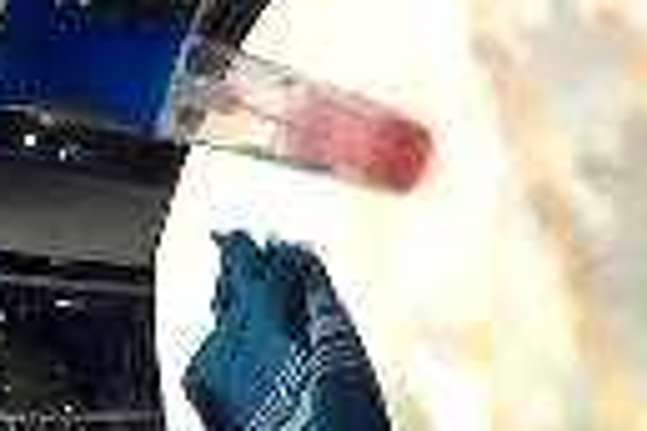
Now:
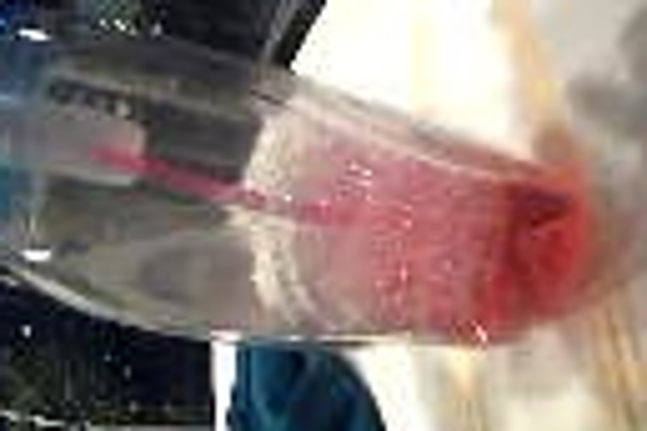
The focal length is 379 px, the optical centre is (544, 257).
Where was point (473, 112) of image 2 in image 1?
[383, 87]
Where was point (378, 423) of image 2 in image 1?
[323, 275]
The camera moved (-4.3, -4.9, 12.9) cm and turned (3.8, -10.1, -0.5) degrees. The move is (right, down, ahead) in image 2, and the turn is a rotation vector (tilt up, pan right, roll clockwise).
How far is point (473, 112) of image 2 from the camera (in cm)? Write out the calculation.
Match in image 1: (383, 87)
Lens distortion: too large to triangulate
Estimated depth ≈ 15.7 cm
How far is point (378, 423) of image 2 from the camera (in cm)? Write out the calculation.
Match in image 1: (323, 275)
Lens distortion: too large to triangulate
Estimated depth ≈ 16.7 cm
